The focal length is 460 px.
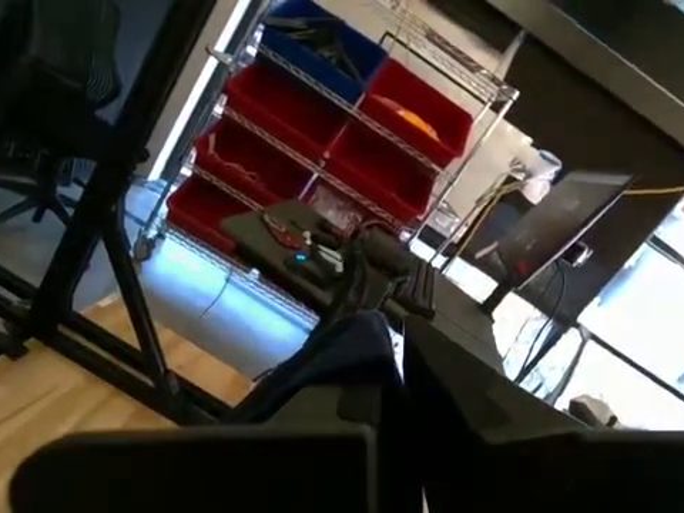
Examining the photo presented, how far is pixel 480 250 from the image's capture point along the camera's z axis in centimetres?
289.7

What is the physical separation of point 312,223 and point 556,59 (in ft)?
8.150

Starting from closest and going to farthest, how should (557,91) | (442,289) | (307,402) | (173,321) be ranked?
(307,402) → (442,289) → (173,321) → (557,91)

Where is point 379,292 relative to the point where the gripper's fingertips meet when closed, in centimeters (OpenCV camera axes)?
(2.9, 2.3, 41.6)

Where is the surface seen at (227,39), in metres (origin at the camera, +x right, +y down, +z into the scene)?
(-0.640, -1.218, 2.599)

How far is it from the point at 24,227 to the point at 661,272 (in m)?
3.968

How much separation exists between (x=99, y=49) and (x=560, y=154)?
2.845 m

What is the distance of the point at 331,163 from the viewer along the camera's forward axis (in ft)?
7.627

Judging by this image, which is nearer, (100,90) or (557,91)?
(100,90)

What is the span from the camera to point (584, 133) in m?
3.094

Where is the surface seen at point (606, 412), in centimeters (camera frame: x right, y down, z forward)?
(87.1, 51.4, 147.2)

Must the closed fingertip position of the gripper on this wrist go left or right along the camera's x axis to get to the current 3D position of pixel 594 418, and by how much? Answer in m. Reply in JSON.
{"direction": "right", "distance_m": 0.759}

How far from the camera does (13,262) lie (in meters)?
1.914

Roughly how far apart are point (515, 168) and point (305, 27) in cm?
137.6

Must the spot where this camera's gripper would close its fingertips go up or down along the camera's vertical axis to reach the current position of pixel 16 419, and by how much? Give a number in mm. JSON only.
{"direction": "down", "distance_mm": 181}

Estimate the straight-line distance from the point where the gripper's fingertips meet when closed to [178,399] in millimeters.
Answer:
698

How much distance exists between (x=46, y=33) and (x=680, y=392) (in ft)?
15.031

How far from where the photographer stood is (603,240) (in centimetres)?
325.1

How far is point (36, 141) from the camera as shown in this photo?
2093 mm

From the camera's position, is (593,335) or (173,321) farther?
(593,335)

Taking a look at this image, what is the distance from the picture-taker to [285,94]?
7.912 feet

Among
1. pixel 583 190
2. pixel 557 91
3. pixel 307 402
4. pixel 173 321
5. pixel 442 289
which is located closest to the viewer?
pixel 307 402

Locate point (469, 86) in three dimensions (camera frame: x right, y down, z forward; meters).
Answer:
(0.732, -0.973, 2.600)

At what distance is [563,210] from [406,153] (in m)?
1.384

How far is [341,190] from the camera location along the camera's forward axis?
2.387m

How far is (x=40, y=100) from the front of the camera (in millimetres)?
2036

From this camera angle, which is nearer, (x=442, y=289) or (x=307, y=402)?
(x=307, y=402)
